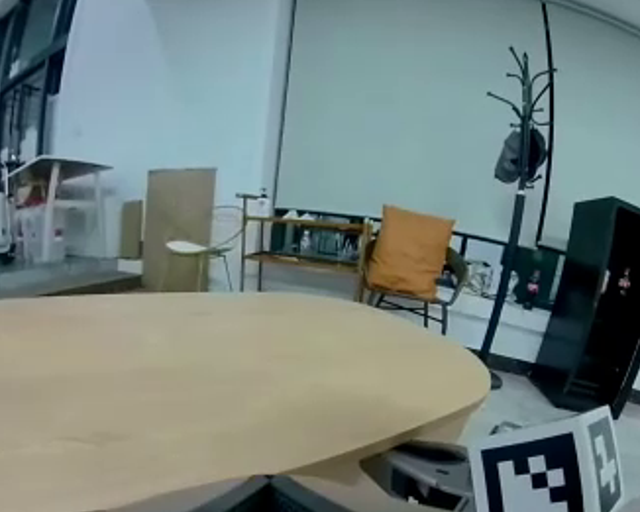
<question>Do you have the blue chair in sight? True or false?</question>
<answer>false</answer>
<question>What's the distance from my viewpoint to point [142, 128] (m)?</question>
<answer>2.15 m</answer>
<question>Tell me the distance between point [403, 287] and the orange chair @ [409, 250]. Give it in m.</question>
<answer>0.21 m</answer>
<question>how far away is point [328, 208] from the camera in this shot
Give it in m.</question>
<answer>2.06 m</answer>
